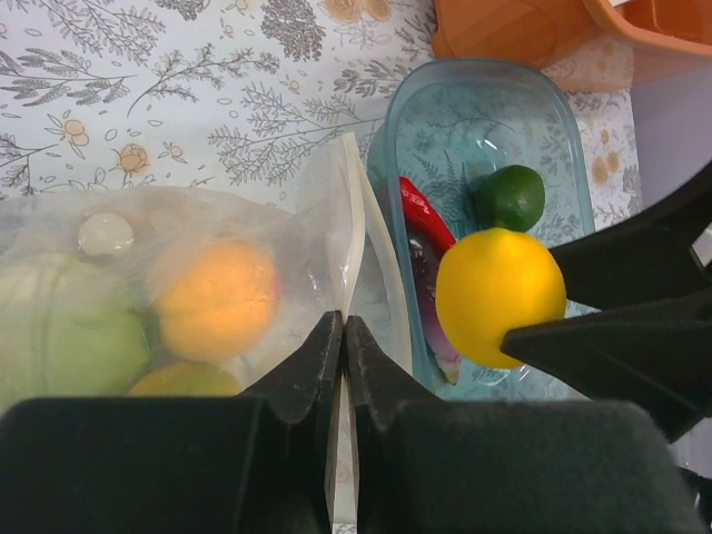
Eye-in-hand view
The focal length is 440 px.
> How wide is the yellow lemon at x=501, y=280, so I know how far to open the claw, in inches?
2.7
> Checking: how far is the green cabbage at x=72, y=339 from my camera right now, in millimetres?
219
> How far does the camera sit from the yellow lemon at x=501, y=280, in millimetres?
205
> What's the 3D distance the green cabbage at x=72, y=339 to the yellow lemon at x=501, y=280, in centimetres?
21.4
